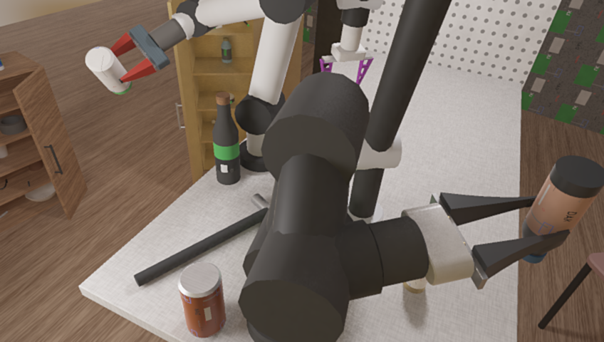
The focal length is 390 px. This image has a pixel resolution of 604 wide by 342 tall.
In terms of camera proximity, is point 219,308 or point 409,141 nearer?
point 219,308

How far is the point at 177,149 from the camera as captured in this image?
261.0 cm

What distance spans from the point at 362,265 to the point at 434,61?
1.526m

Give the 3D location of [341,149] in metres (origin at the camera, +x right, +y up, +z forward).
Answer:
(0.039, 0.021, 0.377)

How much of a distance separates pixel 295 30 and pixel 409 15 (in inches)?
13.21

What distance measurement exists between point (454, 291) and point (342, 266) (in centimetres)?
48.8

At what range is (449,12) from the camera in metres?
1.555

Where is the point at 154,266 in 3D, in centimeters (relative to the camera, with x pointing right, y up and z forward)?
(-27.5, -17.9, 72.1)

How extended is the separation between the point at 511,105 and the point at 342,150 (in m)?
1.282

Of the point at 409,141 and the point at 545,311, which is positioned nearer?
the point at 409,141

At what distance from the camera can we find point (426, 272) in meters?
0.382

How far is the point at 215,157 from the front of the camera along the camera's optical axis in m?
0.923

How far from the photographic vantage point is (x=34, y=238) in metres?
1.935

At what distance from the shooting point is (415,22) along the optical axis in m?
0.527

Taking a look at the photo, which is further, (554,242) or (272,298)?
(554,242)

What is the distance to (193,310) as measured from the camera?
0.591m

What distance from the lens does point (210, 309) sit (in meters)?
0.599

